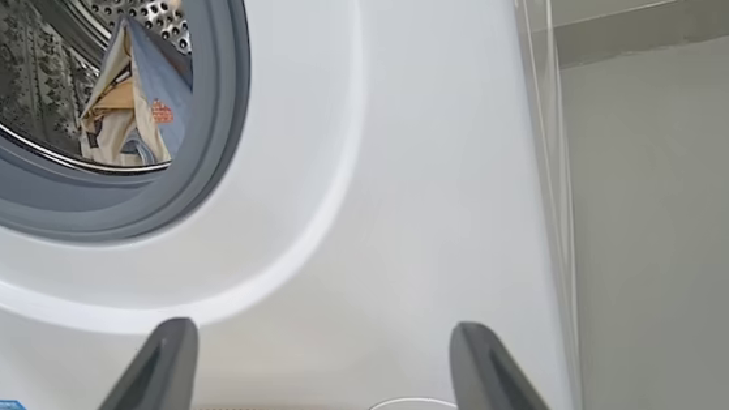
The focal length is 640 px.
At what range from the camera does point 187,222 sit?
0.39m

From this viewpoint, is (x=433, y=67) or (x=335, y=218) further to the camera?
(x=335, y=218)

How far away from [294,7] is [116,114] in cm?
30.9

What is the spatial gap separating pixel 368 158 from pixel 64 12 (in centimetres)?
47.1

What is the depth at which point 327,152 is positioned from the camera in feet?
1.11

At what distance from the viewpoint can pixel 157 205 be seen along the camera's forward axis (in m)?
0.39

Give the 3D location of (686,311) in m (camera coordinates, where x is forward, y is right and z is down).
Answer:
(0.563, 0.270, 0.090)

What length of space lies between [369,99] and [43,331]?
0.33m

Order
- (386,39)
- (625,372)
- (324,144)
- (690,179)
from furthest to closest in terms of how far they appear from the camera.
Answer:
(690,179) > (625,372) > (324,144) > (386,39)

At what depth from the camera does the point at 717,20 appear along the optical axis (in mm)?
812

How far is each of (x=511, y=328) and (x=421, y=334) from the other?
53 mm

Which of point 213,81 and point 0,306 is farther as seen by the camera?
point 0,306

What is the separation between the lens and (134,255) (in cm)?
42.0

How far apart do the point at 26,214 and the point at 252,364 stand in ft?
0.61

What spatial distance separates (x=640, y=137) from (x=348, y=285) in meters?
0.52

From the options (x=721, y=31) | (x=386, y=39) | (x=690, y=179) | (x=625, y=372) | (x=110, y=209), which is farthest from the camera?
(x=721, y=31)

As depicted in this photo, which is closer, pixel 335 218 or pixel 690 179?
pixel 335 218

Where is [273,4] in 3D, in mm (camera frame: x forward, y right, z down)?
(298, -43, -93)

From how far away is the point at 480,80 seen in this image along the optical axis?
0.28m

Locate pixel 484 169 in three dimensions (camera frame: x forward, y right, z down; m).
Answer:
(0.311, 0.056, -0.017)

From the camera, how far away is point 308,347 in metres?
0.41

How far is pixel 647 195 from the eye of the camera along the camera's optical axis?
68.8 cm

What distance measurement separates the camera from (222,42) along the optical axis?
1.019 feet
